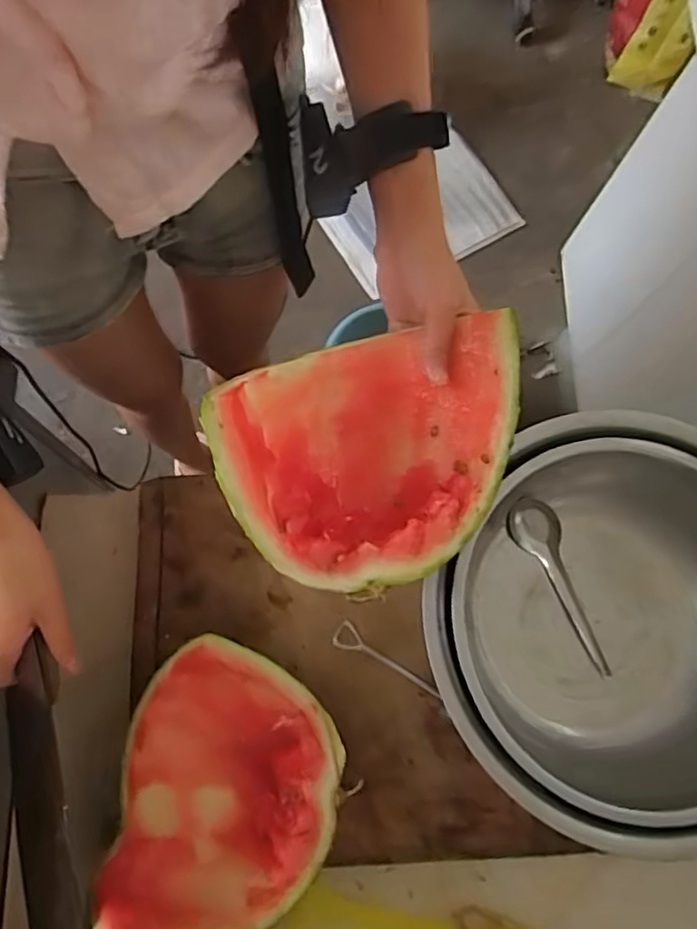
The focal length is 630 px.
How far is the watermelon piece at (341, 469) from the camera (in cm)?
42.0
